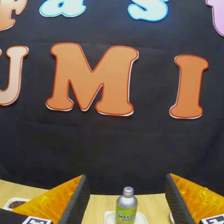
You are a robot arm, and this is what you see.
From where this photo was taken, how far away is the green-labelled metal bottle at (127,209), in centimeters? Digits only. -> 41.3
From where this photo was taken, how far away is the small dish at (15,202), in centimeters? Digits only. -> 51.8
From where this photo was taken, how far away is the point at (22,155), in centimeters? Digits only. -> 76.8
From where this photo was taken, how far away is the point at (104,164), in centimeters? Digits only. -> 73.4
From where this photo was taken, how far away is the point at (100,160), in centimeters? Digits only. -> 73.3
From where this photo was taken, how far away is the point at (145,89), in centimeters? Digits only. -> 68.4
